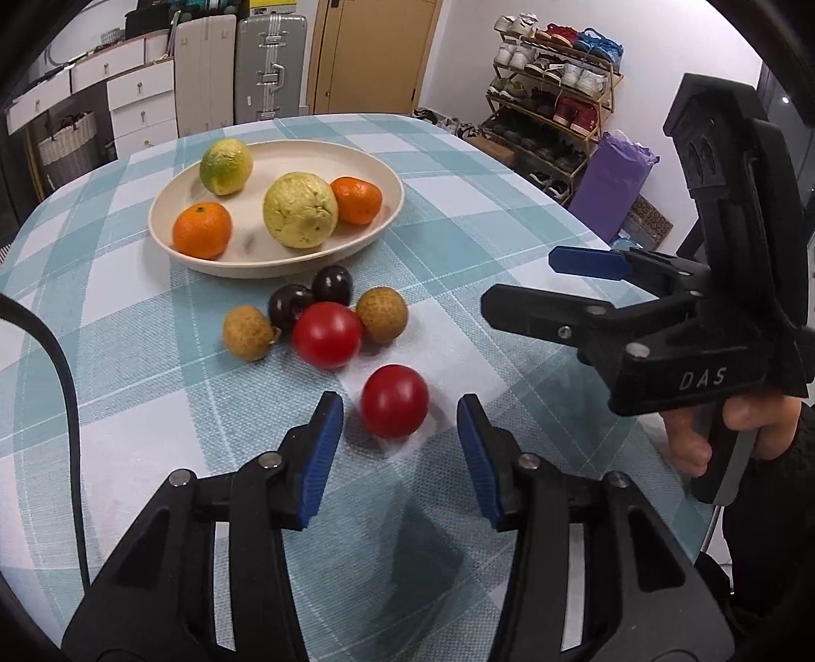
1. What's the z-distance of the green-yellow citrus at column 225, row 159 from the camera?
20.4 cm
2. the red tomato at column 395, row 401, width
2.8 cm
3. Quick one: the red tomato at column 395, row 401 or the yellow guava at column 301, row 209, which is farther out from the camera?
the yellow guava
